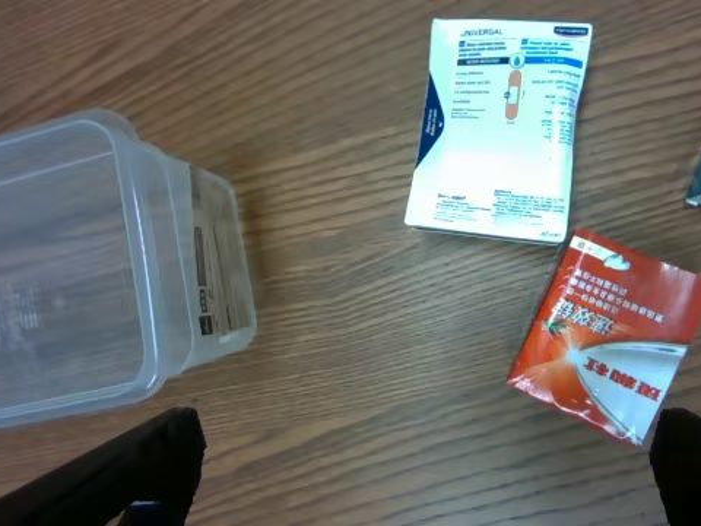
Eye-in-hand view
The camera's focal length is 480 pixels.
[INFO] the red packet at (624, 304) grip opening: 6.8 centimeters
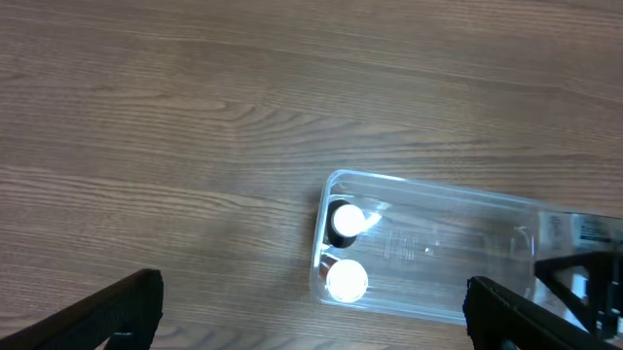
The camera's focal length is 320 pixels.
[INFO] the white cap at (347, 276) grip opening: 3.3 centimeters
